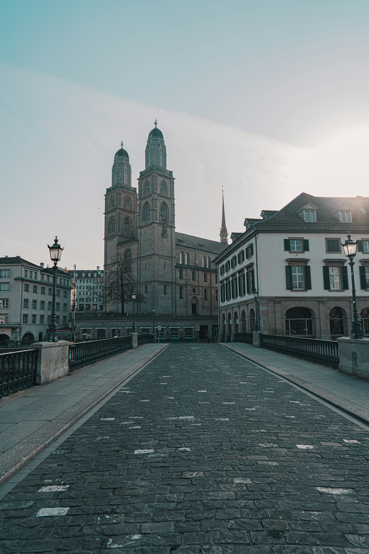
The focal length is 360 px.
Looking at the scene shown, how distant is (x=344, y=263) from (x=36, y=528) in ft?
116

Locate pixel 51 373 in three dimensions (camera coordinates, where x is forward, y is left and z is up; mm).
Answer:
(11758, 4390, -3166)

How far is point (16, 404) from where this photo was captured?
8305 mm

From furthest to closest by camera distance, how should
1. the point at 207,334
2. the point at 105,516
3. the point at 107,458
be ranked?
1. the point at 207,334
2. the point at 107,458
3. the point at 105,516

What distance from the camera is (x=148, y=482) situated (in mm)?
4242

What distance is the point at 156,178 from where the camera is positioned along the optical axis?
78125mm

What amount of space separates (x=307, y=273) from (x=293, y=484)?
3137 cm

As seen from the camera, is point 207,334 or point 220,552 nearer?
point 220,552

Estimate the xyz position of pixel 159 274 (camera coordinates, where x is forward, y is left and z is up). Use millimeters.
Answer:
(74812, 5152, 620)

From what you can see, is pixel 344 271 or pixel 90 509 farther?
pixel 344 271

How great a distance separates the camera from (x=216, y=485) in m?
4.12

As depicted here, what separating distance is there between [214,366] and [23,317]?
182ft

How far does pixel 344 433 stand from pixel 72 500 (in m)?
4.64

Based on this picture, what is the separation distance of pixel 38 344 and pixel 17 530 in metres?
8.30

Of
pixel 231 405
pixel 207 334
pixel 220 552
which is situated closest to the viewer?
pixel 220 552

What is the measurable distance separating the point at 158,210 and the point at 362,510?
248 feet

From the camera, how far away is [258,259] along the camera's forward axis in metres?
33.4

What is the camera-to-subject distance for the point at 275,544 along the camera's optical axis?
3068 mm

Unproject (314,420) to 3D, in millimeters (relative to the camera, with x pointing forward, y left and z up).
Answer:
(7023, -2571, -2815)

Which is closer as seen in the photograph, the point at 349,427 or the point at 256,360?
the point at 349,427

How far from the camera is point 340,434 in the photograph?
6.14 m

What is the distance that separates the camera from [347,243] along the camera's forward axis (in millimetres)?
13633

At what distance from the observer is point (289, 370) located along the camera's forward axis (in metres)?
14.4
